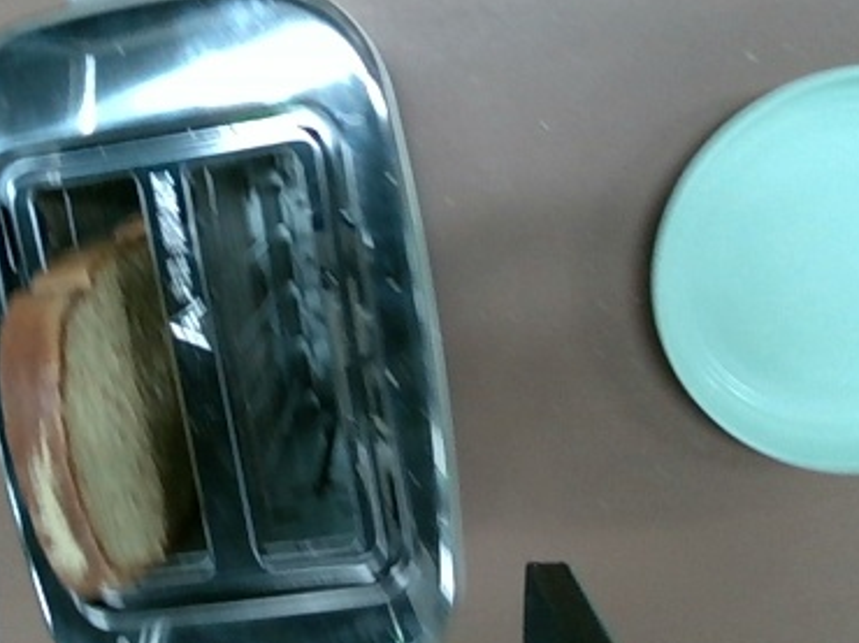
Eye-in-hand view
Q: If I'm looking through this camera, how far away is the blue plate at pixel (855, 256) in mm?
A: 445mm.
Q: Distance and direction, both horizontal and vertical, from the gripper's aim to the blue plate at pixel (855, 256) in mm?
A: 277mm right and 30mm up.
